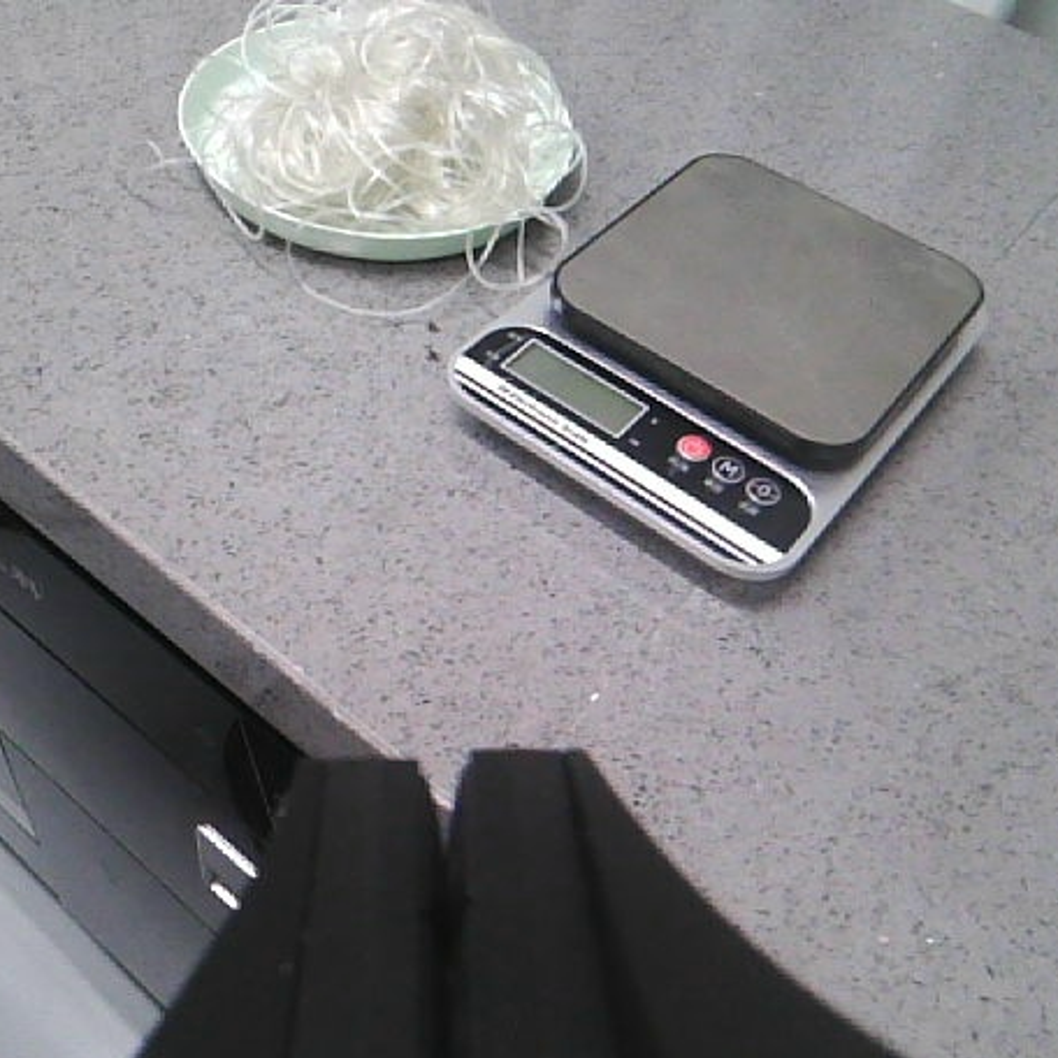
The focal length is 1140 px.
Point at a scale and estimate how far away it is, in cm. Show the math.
Position in the image: (720, 365)
Edge pixels: (582, 248), (887, 452)
Size in the image = √((887 - 582)² + (452 - 248)²) = 367 px
Real size ≈ 14.0 cm
Depth = focal length × real size / size in the image = 1140 × 14.0 / 367 = 43.5 cm
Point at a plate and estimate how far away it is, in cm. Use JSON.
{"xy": [221, 75], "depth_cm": 55.7}
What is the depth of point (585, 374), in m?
0.434
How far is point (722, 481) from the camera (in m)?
0.406
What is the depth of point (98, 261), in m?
0.484
